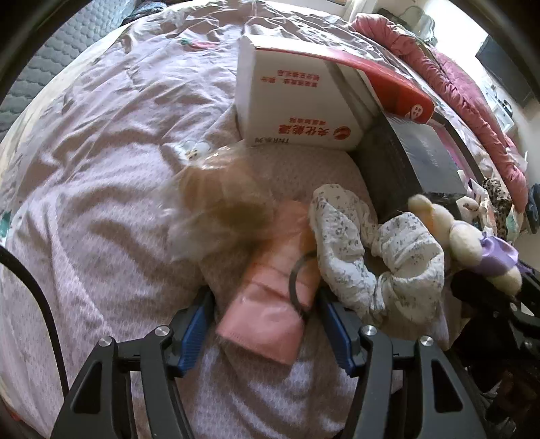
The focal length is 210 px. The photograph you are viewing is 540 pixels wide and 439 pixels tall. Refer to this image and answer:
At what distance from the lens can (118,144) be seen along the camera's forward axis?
13.0cm

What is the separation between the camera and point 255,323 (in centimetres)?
8.9

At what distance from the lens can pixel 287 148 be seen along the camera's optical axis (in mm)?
152

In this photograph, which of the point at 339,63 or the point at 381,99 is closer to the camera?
the point at 339,63

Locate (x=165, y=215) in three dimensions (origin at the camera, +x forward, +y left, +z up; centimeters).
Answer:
(11.1, 6.0, 1.2)

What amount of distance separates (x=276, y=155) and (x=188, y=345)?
135 mm

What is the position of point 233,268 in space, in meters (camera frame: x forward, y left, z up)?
(0.108, 0.018, -0.017)

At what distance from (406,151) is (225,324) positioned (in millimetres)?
151

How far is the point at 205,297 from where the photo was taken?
0.095m

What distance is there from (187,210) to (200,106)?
0.123 metres

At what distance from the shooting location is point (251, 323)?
0.292 ft

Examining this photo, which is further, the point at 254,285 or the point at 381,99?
the point at 381,99

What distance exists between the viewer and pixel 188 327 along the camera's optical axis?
7.6cm

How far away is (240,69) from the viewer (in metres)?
0.126

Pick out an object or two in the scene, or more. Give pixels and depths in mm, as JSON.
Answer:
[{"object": "bed", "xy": [101, 169], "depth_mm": 119}, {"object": "pink mask", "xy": [270, 304], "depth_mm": 94}]

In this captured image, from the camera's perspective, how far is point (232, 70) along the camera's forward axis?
0.644 ft

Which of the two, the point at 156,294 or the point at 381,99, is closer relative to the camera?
the point at 156,294

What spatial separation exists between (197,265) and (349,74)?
0.510ft
